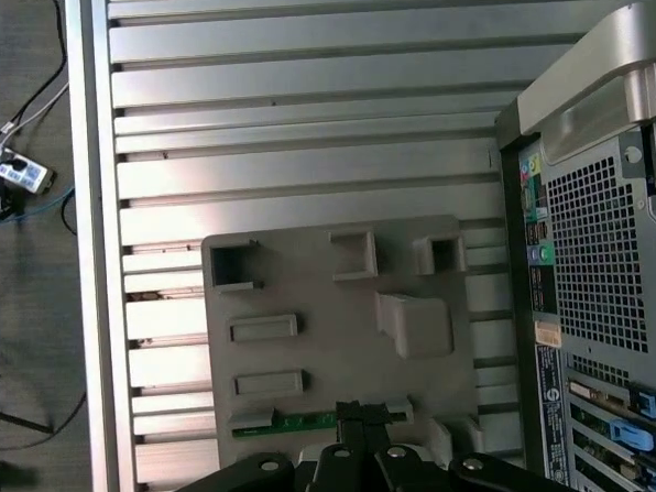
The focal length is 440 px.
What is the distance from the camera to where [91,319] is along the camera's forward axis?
1.197ft

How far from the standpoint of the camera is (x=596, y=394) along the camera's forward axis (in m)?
0.282

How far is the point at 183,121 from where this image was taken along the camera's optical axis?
37.9 centimetres

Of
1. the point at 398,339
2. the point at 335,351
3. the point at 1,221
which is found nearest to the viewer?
the point at 398,339

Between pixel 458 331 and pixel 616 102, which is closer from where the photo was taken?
pixel 616 102

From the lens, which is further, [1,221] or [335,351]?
[1,221]

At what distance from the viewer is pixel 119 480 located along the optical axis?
0.360 meters

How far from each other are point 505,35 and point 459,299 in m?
0.237

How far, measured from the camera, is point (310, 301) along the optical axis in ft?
1.183

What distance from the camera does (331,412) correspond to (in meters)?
0.352

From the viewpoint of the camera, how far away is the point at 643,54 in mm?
211

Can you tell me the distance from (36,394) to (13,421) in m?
0.078

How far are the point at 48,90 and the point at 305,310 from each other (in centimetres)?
125.7

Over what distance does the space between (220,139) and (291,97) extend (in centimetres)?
7.1

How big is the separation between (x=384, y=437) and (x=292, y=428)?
224mm

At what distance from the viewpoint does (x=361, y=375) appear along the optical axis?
14.08 inches

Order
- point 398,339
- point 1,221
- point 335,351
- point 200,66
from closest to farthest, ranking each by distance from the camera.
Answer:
point 398,339, point 335,351, point 200,66, point 1,221

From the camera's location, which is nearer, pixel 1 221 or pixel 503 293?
pixel 503 293

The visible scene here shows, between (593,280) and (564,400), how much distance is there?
0.404 ft

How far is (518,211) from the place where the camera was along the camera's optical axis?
1.164ft

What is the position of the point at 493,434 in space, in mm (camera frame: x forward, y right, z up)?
(363, 141, -160)

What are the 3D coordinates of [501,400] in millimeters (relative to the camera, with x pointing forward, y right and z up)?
(365, 148, -132)

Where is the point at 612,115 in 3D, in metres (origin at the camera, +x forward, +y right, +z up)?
(0.240, 0.159, 0.073)
